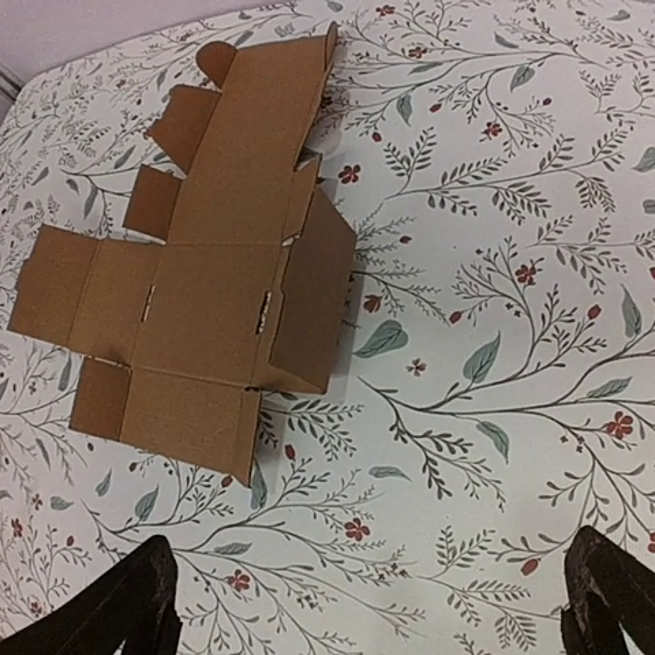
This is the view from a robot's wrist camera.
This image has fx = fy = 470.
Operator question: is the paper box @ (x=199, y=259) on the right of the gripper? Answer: No
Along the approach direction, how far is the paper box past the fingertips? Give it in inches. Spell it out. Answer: Ten inches
